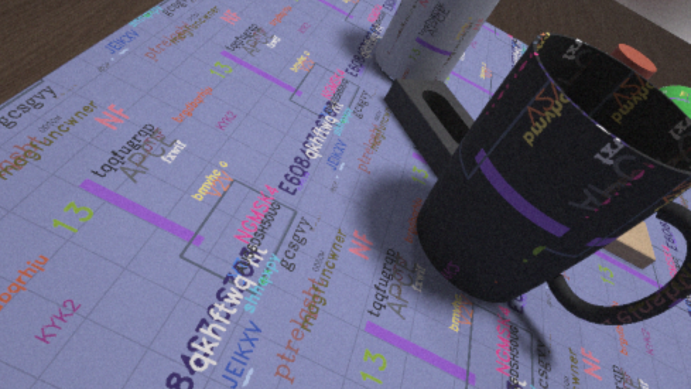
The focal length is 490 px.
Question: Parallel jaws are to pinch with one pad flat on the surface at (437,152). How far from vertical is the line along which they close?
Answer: 89 deg

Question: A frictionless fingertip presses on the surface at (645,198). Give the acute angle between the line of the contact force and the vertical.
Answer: 89 deg

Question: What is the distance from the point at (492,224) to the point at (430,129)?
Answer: 12.3 centimeters

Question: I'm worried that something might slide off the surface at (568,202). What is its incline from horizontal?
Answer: 88 deg

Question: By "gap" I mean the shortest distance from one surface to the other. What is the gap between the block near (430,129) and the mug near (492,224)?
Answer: 1.5 centimeters

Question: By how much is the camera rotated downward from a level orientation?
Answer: 41 deg

